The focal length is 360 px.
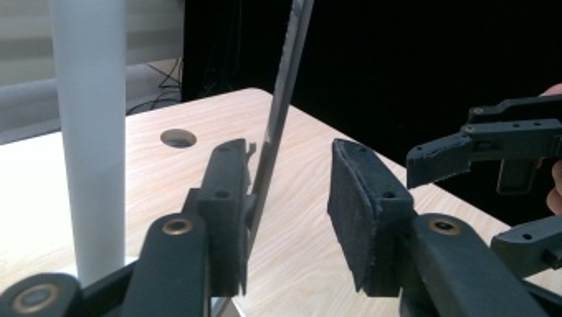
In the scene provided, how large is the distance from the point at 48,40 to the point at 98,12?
1501mm

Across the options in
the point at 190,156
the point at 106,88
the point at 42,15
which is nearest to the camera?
the point at 106,88

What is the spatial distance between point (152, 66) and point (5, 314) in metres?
2.23

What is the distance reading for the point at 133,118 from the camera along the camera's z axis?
50.5 cm

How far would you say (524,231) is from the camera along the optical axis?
0.531 feet

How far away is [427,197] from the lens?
0.51 meters

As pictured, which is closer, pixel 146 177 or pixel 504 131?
pixel 504 131

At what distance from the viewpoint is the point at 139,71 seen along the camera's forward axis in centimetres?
201.6

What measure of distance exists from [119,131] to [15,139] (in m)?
1.51

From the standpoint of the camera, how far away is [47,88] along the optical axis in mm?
1608

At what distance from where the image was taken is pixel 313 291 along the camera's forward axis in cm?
33.3

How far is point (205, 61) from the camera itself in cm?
145.1

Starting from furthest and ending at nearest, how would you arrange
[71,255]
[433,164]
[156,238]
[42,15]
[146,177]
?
[42,15]
[146,177]
[71,255]
[433,164]
[156,238]

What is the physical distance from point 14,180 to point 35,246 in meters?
0.10

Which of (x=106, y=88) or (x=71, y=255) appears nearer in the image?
(x=106, y=88)

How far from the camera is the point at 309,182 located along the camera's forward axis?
47.7 centimetres

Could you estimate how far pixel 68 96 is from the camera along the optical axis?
97mm

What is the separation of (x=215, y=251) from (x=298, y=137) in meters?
0.50

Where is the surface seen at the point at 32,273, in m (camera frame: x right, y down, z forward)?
(-0.201, 0.093, 0.276)

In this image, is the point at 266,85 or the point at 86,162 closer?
the point at 86,162

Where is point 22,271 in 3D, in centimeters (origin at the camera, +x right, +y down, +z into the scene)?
(-21.0, 9.2, 27.7)

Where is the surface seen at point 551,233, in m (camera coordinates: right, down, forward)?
(0.113, 0.031, 0.159)

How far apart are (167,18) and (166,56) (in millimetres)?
189
